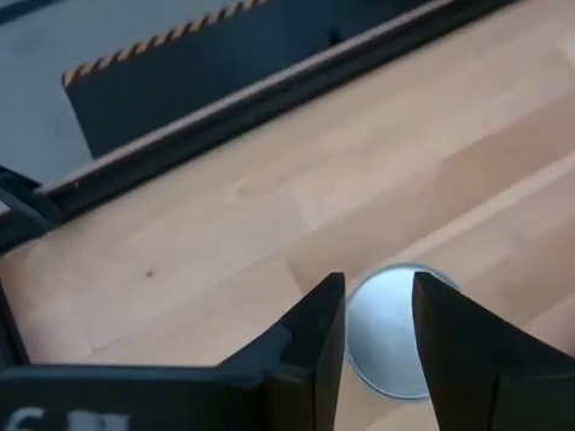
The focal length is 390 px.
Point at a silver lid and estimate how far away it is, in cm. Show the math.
Location: (381, 347)
Edge pixels: (379, 390), (407, 264)
Size in the image = sqrt((407 - 379)**2 + (390 - 264)**2) = 129 px
Actual size ~ 6.3 cm
Distance from the camera = focal length * actual size / size in the image = 390 * 6.3 / 129 = 19.0 cm
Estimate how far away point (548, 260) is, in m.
0.302
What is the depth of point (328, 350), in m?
0.071
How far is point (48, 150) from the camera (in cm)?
116.1
